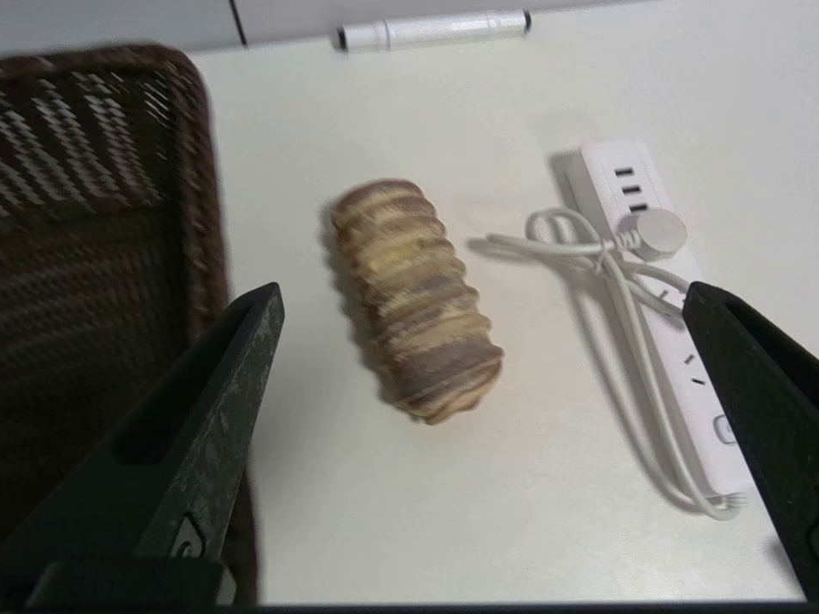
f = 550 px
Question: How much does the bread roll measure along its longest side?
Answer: Based on the photo, the length of the bread roll is estimated at 14.7 cm.

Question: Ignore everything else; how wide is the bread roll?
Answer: A gripper closing on the bread roll needs an opening of about 7.9 cm.

